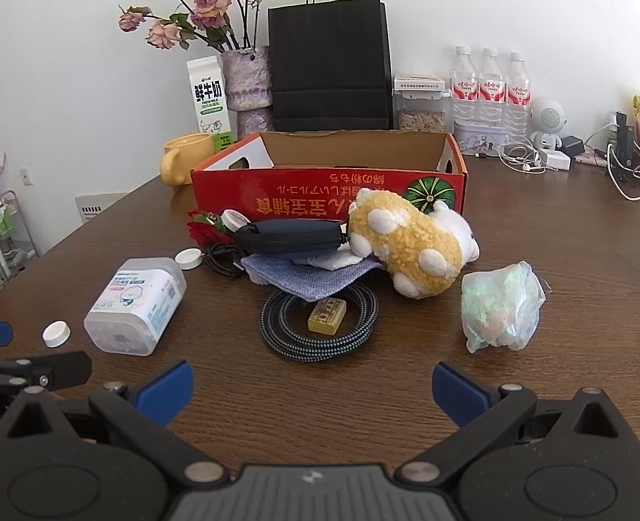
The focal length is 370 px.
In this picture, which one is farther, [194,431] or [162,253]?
[162,253]

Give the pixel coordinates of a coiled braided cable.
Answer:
(318, 348)

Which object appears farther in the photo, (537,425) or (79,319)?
(79,319)

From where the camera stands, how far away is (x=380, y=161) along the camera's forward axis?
0.597m

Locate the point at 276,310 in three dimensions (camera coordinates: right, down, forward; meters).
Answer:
(-0.034, 0.039, 0.291)

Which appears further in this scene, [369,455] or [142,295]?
[142,295]

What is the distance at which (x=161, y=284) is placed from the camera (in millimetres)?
285

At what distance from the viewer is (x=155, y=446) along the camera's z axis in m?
0.059

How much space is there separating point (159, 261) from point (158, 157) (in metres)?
0.901

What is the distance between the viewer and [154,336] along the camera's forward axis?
0.866 feet

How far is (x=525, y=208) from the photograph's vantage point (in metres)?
0.453

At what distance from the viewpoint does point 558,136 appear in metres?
0.691

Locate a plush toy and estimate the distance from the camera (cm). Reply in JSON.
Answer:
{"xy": [404, 246], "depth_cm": 28.0}

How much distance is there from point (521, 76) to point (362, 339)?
72.7 centimetres

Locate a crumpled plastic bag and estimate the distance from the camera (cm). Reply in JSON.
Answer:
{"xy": [500, 308], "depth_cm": 21.7}

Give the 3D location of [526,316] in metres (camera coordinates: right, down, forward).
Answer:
(0.135, 0.035, 0.212)

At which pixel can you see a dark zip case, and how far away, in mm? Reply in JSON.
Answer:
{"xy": [289, 237], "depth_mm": 279}

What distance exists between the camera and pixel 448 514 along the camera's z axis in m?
0.043

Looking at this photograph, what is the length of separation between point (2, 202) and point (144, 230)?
1478mm

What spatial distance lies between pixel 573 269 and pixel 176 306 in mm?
395

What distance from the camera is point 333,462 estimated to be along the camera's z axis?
0.185 m

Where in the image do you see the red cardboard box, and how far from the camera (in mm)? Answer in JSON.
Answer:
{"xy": [327, 200], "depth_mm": 412}
